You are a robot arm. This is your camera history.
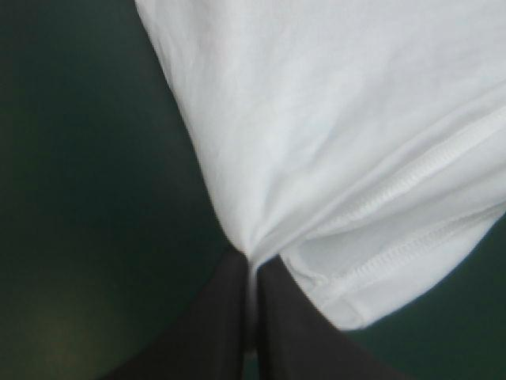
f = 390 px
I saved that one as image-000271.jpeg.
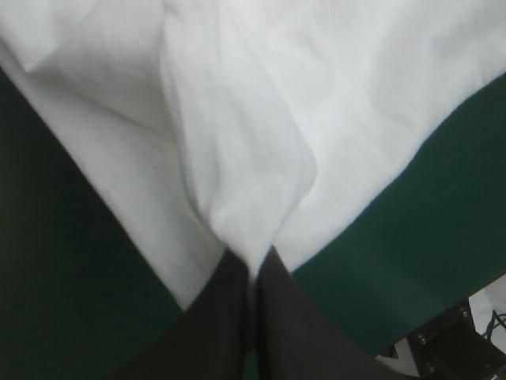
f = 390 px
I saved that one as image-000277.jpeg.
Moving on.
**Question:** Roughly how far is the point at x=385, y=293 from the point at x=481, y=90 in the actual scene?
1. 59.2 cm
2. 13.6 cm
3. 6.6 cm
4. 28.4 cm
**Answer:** 2

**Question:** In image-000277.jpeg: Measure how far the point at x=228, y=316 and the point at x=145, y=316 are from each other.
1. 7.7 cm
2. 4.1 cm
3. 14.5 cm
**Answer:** 3

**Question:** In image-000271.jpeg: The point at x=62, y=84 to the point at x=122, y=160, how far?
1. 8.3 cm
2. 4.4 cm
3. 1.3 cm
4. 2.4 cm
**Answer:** 1

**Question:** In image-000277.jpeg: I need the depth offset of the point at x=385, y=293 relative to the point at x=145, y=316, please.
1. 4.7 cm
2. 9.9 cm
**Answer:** 1

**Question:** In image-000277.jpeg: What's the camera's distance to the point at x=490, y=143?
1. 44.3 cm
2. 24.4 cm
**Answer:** 2

